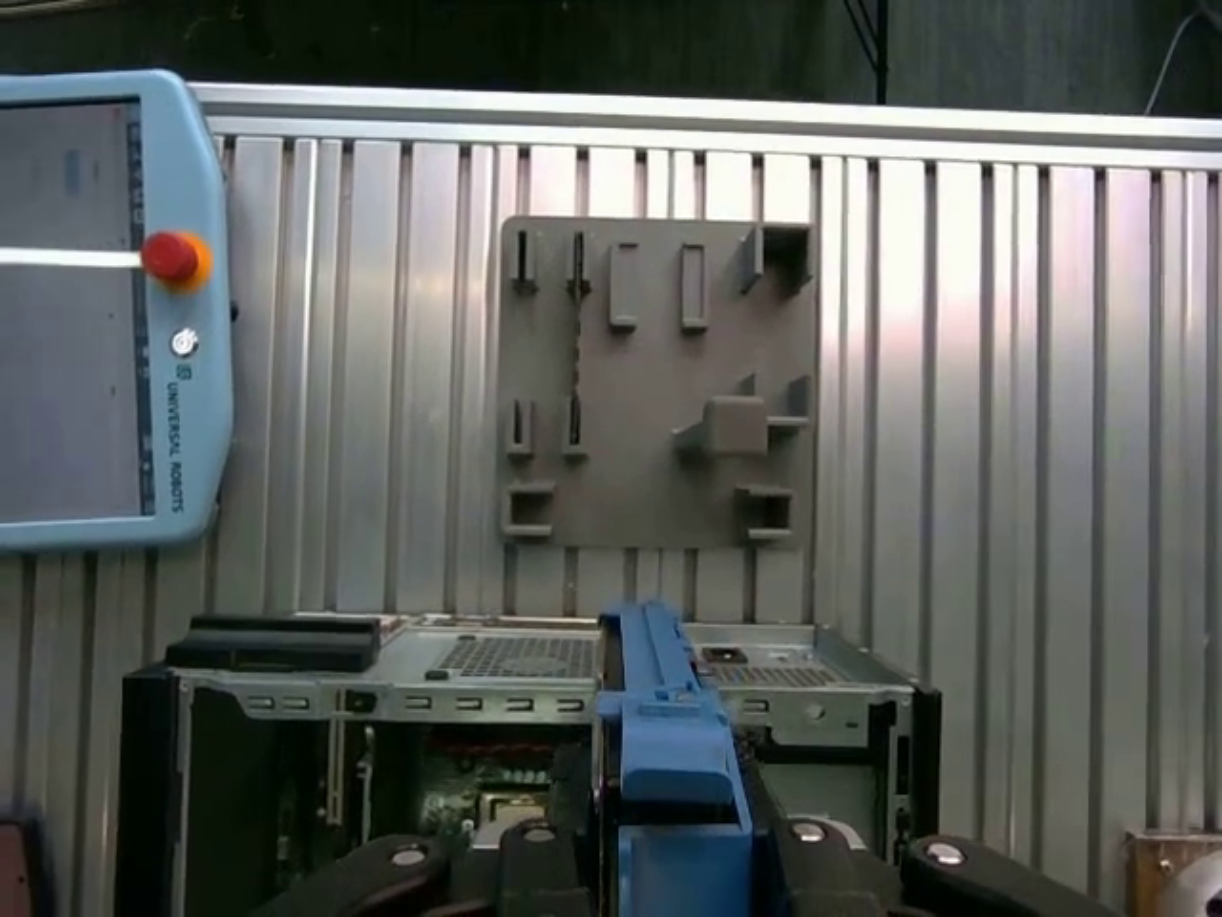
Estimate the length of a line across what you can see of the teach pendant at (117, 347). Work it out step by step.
Physical size ≈ 29.0 cm
Endpoints: (117, 73), (117, 545)
Size in the image = 545 − 73 = 472 px
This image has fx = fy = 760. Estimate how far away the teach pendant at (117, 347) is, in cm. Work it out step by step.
Distance from the camera = focal length × physical size / size in the image = 760 × 29.0 / 472 = 46.7 cm
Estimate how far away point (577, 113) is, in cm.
50.9
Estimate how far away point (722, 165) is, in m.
0.510
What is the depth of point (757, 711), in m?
0.333
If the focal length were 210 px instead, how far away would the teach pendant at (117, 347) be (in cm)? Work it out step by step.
Distance from the camera = focal length × physical size / size in the image = 210 × 29.0 / 472 = 12.9 cm
